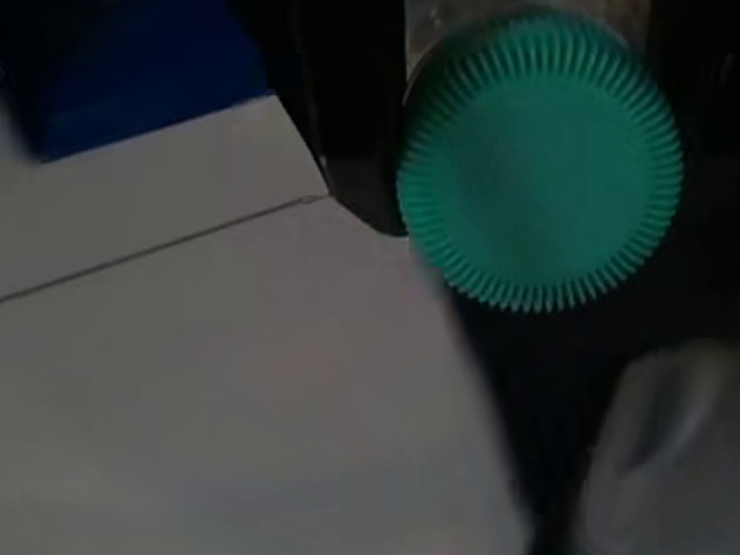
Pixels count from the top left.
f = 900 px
[request] For this image, is point (414, 125) less than 8 inches away from the camera?
[reply] Yes.
[request] what is distance of the green-capped bottle at (538, 178) to the camera
[reply] 3.7 inches.
[request] How far is point (445, 63) from me, looking through this camera?
[reply] 3.5 inches.
[request] Can you estimate how far the green-capped bottle at (538, 178) is from point (465, 156)?
[reply] 0.3 inches.
[request] What is the distance between the camera and point (561, 149)?
[reply] 3.6 inches.
[request] Distance of point (472, 274) from the lens?
[reply] 4.0 inches.
[request] Kindly provide the distance between point (472, 274) and point (425, 65).
[reply] 0.9 inches.
[request] What distance separates point (334, 176) from the camera?
[reply] 3.6 inches.
